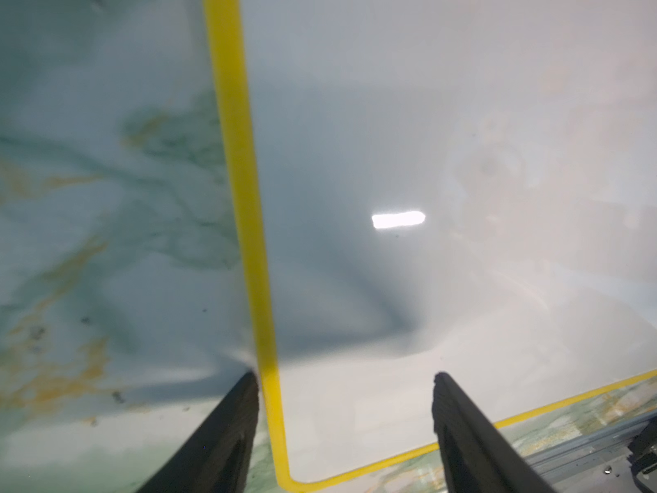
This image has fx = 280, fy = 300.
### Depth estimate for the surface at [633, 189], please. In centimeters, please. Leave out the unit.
9.0

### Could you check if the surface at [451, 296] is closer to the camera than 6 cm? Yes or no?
No

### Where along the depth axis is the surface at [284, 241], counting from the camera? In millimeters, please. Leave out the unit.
75

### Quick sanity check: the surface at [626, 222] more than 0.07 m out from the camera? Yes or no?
Yes

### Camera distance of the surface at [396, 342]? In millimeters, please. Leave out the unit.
108

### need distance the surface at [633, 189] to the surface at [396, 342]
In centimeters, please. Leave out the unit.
9.6

